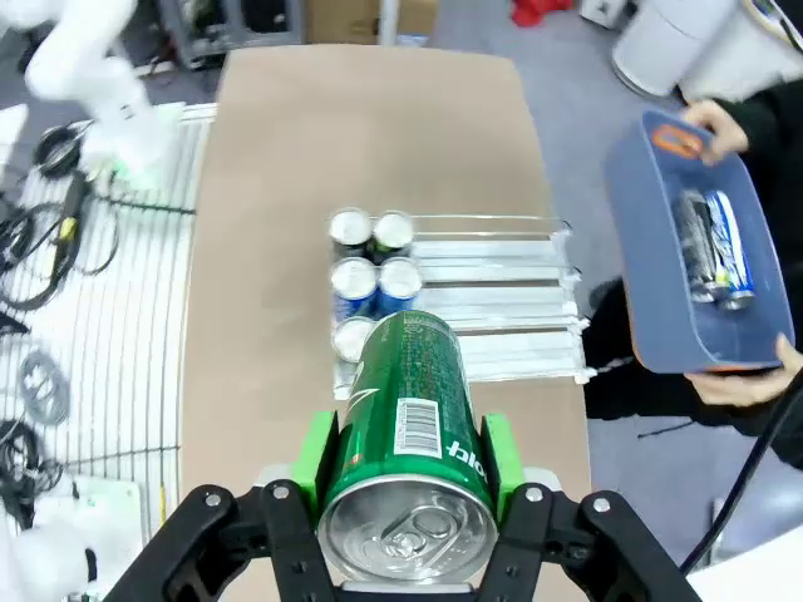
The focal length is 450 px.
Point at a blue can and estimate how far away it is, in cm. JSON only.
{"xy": [399, 279], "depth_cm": 51.8}
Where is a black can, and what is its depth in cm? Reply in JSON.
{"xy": [394, 231], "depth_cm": 55.4}
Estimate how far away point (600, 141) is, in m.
1.929
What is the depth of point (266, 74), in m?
0.760
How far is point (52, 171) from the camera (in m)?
0.769
